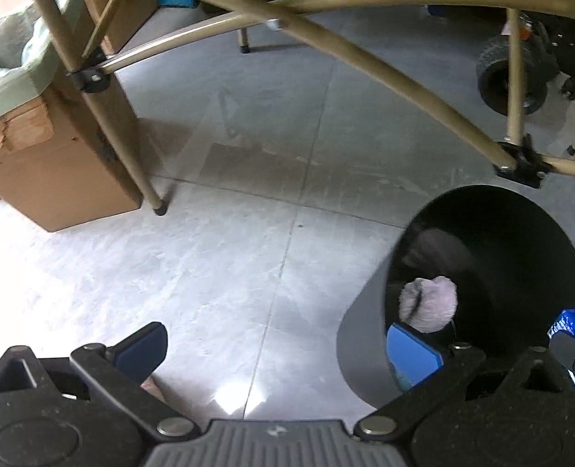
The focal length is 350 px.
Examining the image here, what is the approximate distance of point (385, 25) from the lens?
76.7 cm

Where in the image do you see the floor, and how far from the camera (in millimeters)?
[262, 191], 573 millimeters

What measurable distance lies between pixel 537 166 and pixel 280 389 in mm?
418

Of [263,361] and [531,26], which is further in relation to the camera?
[531,26]

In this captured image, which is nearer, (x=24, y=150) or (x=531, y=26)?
(x=24, y=150)

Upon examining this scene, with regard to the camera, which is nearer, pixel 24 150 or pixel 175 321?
pixel 24 150

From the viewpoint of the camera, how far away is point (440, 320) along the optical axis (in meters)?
0.417

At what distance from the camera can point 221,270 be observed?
0.521 meters

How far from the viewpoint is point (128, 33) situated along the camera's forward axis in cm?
73.2

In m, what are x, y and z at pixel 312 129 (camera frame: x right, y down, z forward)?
(0.046, -0.193, 0.623)

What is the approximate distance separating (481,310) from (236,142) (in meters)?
0.489

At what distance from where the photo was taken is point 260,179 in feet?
1.907

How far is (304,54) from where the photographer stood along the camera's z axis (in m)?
0.708

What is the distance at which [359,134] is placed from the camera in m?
0.619

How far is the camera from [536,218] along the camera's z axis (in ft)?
0.859

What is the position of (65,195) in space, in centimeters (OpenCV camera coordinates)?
(-34.6, -6.2, 45.7)

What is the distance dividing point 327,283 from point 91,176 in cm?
38.6

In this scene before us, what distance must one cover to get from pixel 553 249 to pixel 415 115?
1.499ft
